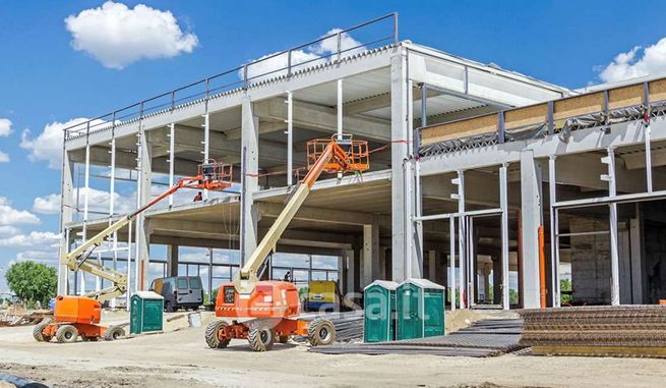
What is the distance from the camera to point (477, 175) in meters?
32.8

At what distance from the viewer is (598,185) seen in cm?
2998

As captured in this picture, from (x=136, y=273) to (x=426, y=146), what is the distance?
70.6 ft

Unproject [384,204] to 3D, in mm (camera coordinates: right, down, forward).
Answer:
(2516, 493, 41469)

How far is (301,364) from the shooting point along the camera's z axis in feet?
68.1

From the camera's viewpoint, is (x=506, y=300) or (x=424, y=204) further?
(x=424, y=204)

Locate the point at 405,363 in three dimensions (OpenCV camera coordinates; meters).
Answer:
(1.66, 3.88, 19.64)

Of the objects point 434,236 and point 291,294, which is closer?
point 291,294

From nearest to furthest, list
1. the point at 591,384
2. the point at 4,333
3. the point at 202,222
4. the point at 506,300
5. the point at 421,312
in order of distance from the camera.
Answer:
the point at 591,384 → the point at 421,312 → the point at 506,300 → the point at 4,333 → the point at 202,222

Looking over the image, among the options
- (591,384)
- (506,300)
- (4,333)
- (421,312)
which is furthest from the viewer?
(4,333)

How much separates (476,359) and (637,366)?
12.4 ft

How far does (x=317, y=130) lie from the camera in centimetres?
4472

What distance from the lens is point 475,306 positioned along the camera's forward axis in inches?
1171

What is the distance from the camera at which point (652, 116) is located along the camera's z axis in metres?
24.5

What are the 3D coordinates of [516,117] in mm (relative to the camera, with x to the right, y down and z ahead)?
(6049, -2520, 28250)

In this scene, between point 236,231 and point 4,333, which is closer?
point 4,333

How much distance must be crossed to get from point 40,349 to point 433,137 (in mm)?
15258

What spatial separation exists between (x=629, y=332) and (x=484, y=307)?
473 inches

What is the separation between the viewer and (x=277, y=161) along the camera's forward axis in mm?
49688

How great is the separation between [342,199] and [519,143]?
12647 millimetres

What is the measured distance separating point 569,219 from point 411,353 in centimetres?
1961

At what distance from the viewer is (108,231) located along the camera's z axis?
41.7m

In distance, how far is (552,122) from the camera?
2703cm
